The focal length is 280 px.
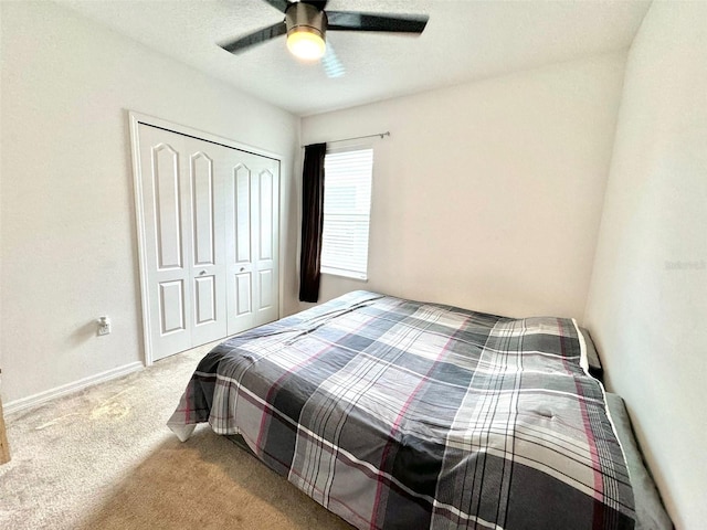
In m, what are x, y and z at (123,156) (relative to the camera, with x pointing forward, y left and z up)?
(2.05, 1.71, 0.81)

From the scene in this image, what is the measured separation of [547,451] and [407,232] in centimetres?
215

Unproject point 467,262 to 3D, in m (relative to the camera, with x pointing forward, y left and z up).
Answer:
(2.50, -1.03, 0.02)

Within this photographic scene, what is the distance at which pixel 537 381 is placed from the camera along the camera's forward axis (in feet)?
3.88

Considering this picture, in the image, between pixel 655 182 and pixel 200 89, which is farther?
pixel 200 89

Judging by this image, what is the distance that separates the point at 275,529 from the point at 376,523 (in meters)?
0.49

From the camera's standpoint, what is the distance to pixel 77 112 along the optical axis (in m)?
1.83

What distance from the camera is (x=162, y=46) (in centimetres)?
207

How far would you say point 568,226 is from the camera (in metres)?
2.09

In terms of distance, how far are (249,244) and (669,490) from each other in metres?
3.16

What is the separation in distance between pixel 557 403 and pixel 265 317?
118 inches

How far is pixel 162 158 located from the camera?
225 cm

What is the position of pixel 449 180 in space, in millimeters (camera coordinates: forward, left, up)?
(2510, -865, 765)

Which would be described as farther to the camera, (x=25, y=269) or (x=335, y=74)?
(x=335, y=74)

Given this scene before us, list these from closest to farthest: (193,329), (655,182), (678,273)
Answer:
(678,273) → (655,182) → (193,329)

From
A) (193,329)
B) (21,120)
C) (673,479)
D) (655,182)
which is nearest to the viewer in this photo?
(673,479)

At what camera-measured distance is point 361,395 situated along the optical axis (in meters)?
1.19

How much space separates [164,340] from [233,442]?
1.35m

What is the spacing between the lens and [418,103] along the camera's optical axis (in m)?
2.58

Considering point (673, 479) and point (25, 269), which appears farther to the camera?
point (25, 269)

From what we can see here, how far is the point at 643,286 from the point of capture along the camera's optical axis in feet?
3.73

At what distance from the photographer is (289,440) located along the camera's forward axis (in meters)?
1.18

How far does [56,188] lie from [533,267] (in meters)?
3.43
